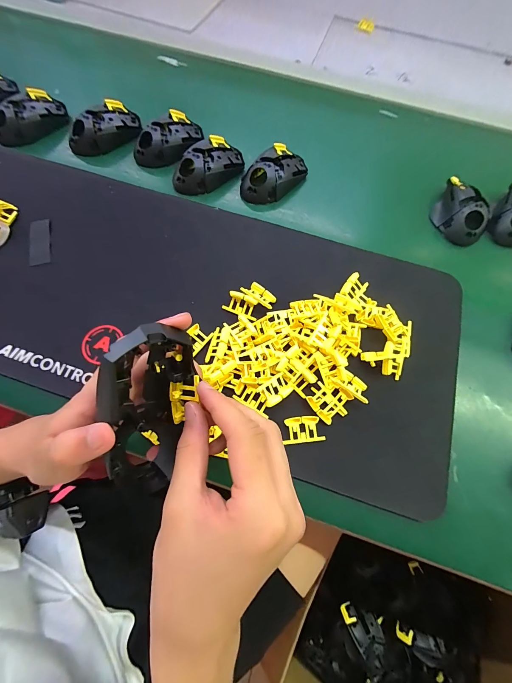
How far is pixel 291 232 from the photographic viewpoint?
0.387m

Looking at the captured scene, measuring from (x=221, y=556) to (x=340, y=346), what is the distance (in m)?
0.233

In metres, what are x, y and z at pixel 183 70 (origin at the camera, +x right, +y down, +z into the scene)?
(-0.147, -0.546, 0.546)

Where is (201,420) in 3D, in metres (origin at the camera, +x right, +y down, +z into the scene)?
(-0.036, 0.053, 0.181)

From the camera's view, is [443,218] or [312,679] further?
[312,679]

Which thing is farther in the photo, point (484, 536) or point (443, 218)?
point (443, 218)

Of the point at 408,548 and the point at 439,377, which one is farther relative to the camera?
the point at 439,377

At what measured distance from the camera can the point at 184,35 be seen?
1.898 ft

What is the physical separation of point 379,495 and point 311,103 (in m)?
0.703

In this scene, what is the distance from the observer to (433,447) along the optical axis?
11.34 inches

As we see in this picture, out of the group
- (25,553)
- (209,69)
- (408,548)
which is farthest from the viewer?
(209,69)

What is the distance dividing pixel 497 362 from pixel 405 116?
516mm

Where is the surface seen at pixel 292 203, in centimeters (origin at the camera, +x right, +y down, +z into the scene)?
(10.3, -39.0, 76.8)

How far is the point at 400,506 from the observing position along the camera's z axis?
27.1cm

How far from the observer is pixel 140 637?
0.956ft

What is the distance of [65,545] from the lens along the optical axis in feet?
1.016

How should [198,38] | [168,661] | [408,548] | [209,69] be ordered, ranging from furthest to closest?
1. [198,38]
2. [209,69]
3. [408,548]
4. [168,661]

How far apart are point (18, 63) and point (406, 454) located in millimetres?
1065

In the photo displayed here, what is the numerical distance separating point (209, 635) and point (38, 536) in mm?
290

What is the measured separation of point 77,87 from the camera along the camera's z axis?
2.048 ft

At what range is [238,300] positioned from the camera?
12.87 inches

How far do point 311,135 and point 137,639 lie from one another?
901 millimetres

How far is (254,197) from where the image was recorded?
0.403 m
